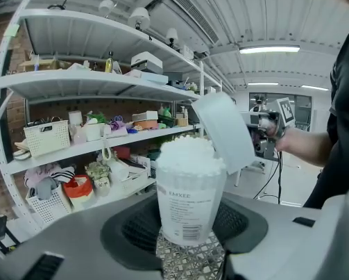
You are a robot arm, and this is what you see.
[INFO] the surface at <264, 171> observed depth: 166.4 centimetres
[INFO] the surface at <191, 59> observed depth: 120.9 centimetres
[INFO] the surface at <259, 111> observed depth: 21.1 centimetres
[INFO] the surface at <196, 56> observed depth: 205.7 centimetres
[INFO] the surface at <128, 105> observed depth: 126.3 centimetres
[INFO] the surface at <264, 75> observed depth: 254.8 centimetres
